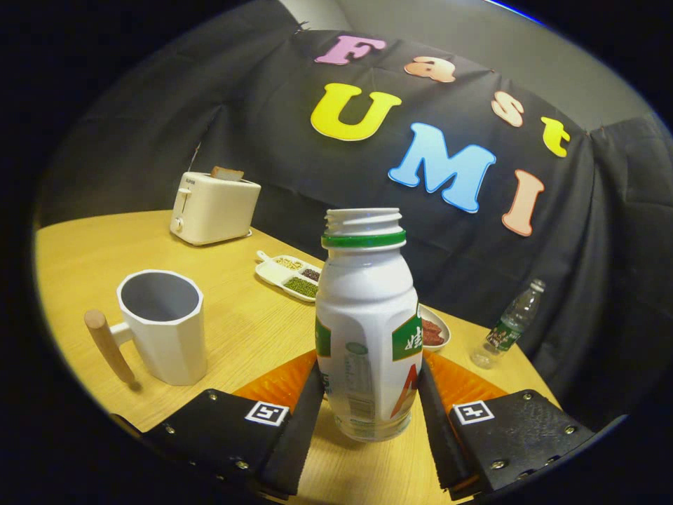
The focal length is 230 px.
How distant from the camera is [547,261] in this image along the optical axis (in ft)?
2.12

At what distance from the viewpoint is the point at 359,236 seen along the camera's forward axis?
9.6 cm

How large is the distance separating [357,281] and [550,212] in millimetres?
1037

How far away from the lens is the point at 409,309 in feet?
0.32

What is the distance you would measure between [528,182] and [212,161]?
4.686 feet

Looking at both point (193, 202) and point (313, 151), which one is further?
point (313, 151)

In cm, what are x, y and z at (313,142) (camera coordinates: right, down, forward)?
(-10.8, -50.4, 82.1)

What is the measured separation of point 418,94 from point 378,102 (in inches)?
7.05

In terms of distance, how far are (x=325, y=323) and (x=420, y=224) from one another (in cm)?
75.3

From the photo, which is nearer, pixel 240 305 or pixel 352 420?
pixel 352 420

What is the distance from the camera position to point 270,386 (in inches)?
3.72

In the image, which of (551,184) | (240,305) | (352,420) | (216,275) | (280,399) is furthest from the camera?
(551,184)

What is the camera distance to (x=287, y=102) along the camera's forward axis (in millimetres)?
811

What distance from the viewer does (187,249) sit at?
19.96 inches

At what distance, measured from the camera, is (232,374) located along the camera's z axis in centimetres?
22.0

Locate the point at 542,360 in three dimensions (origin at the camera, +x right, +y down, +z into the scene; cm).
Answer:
(73.7, 45.9, 49.1)

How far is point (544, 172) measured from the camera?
0.61m

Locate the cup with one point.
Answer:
[165,327]

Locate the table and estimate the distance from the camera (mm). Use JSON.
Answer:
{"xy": [247, 330], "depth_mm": 313}
